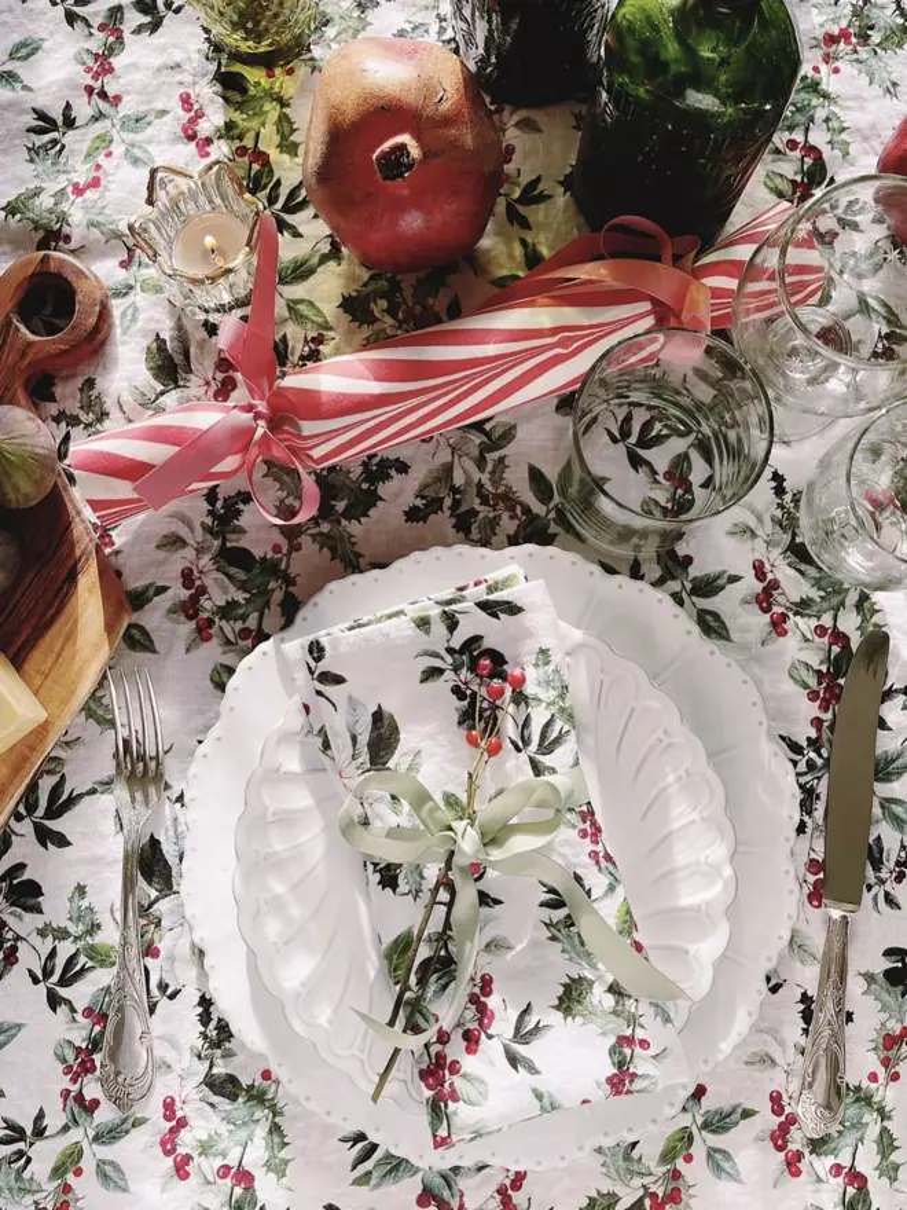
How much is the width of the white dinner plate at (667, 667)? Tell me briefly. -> I'd estimate 28.2 centimetres.
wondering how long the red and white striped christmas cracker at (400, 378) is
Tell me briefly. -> I'd put the red and white striped christmas cracker at (400, 378) at 34.1 centimetres.
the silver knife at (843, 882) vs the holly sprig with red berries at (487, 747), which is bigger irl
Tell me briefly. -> Going with the silver knife.
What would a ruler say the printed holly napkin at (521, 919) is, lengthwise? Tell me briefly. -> It's about 22.6 centimetres long.
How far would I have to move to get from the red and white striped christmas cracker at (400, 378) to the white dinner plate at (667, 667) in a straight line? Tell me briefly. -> About 18.1 centimetres apart.
